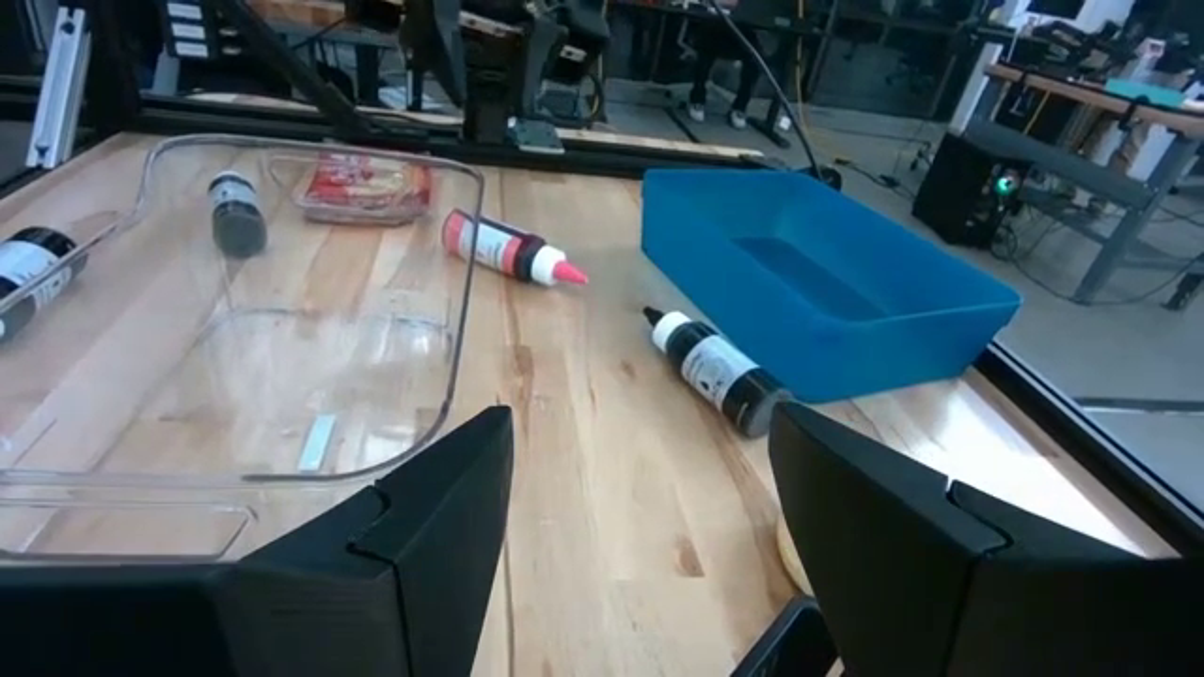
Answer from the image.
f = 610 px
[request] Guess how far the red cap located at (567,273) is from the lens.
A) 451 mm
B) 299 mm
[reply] A
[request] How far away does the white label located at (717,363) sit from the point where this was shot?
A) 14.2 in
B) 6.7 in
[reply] A
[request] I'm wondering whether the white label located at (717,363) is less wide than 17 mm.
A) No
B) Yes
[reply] A
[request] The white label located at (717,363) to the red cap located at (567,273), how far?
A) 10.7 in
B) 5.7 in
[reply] B
